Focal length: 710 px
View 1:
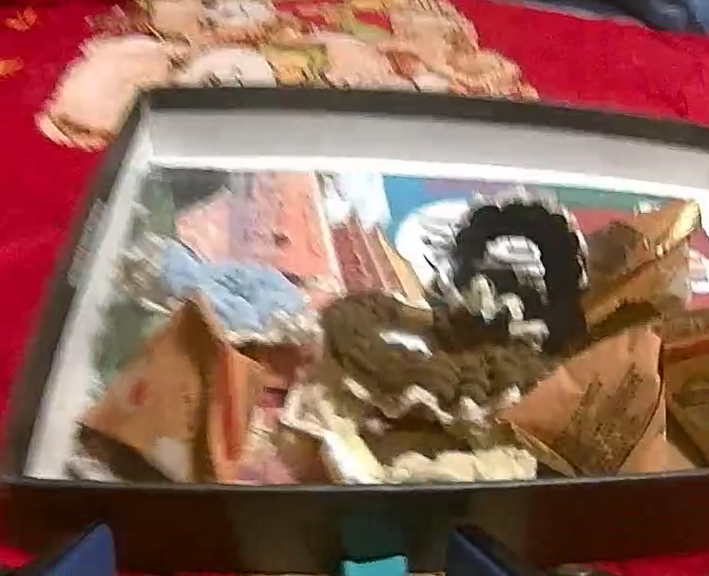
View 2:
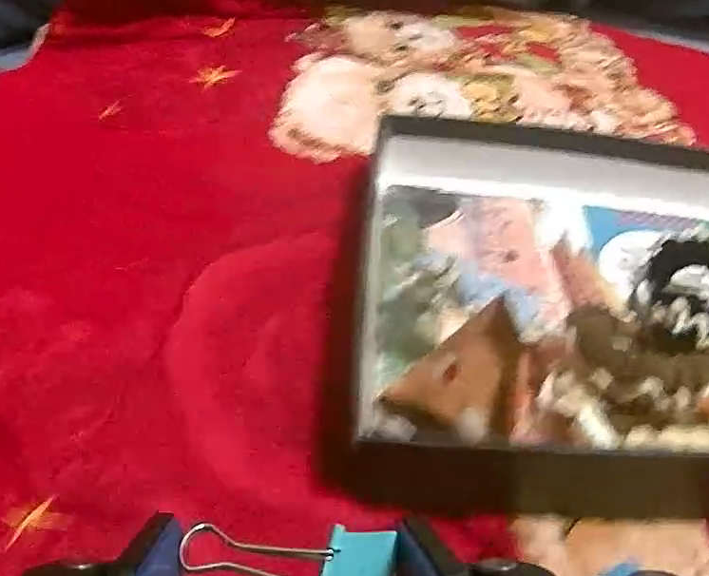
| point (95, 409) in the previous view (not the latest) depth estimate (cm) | 18.3 |
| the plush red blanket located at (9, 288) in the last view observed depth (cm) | 28.6 |
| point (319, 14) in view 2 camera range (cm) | 59.0 |
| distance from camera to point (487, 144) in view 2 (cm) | 37.5 |
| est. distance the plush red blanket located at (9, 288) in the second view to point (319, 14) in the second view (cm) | 40.6 |
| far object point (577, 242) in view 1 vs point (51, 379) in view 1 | point (577, 242) in view 1 |
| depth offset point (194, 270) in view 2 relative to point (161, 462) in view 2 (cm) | 8.3 |
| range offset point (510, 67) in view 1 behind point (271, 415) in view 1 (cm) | 26.5 |
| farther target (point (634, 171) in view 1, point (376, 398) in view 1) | point (634, 171) in view 1 |
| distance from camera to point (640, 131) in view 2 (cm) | 46.0 |
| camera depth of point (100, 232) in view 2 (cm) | 33.0 |
